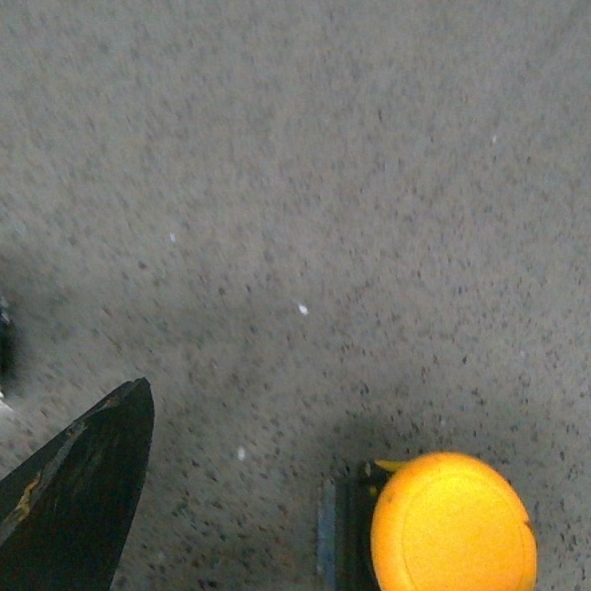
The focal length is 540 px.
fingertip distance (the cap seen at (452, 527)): 3 centimetres.
